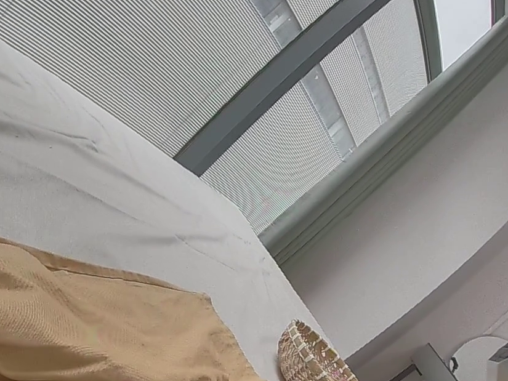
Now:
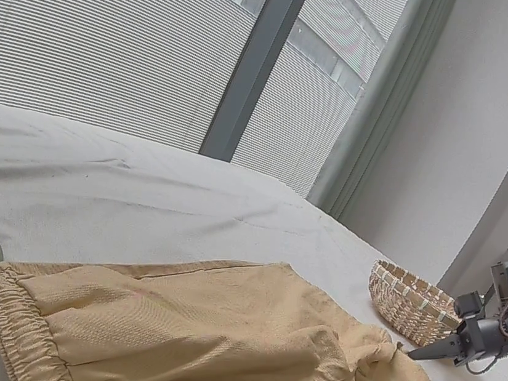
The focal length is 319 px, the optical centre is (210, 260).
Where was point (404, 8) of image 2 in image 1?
[417, 94]
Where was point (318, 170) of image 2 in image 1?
[278, 214]
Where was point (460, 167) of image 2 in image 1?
[411, 257]
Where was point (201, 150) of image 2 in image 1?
[176, 156]
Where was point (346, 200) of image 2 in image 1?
[294, 251]
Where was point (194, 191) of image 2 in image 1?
[150, 196]
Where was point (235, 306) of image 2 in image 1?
[139, 324]
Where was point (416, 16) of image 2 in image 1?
[425, 105]
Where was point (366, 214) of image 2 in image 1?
[307, 271]
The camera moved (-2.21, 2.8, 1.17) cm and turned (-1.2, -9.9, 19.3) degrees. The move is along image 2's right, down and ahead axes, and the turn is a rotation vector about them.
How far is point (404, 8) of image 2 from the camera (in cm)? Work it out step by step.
In image 1: (417, 94)
Lens distortion: too large to triangulate
Estimated depth ≈ 144.9 cm
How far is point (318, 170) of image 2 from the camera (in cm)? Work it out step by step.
In image 1: (278, 214)
Lens distortion: too large to triangulate
Estimated depth ≈ 192.8 cm
